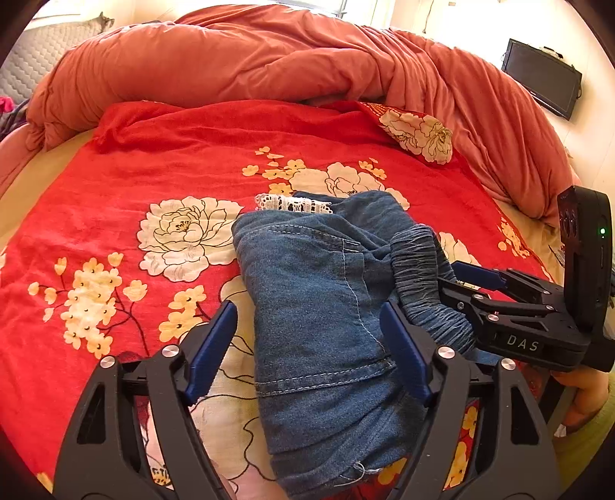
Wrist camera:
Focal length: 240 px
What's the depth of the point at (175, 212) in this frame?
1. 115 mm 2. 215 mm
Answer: 2.
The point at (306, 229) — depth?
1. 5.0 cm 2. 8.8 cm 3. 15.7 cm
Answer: 3.
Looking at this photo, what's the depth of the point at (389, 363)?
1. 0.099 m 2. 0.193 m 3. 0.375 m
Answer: 1.
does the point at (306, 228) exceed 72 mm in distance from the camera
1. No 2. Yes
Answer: 2.
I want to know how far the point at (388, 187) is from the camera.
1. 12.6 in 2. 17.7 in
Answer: 1.
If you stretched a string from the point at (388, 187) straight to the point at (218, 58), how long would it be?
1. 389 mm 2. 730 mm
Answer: 1.
